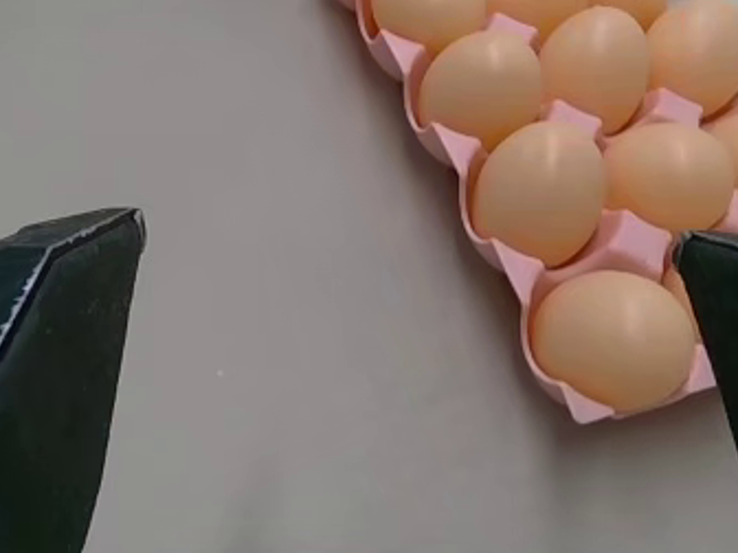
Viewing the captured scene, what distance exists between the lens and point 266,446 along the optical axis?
0.233 meters

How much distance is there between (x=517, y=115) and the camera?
0.273 m

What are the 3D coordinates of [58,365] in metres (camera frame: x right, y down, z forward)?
(-0.026, 0.007, 0.074)

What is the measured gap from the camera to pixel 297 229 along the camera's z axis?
0.280 metres

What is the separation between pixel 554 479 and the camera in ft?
0.808

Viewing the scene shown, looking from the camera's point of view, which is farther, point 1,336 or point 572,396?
point 572,396

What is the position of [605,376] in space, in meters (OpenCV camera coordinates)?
(0.062, 0.026, 0.231)

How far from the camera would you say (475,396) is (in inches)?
10.14

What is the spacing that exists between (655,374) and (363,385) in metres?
0.079

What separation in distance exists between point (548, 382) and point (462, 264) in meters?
0.061

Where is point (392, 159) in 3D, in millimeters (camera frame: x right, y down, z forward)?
(8, -42, 309)

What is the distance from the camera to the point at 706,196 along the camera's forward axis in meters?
0.266

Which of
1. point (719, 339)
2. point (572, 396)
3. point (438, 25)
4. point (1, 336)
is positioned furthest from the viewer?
point (438, 25)

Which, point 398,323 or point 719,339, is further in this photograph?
point 398,323

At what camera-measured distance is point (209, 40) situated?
324 mm

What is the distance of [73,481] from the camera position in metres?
0.078

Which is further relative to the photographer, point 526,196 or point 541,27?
point 541,27

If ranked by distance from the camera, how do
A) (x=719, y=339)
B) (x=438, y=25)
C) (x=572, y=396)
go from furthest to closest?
(x=438, y=25)
(x=572, y=396)
(x=719, y=339)

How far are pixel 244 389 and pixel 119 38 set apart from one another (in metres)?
0.151

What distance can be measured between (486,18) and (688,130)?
0.086 metres

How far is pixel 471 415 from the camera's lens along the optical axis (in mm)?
253

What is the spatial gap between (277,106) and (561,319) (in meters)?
0.133

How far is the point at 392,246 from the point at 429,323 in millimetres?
30
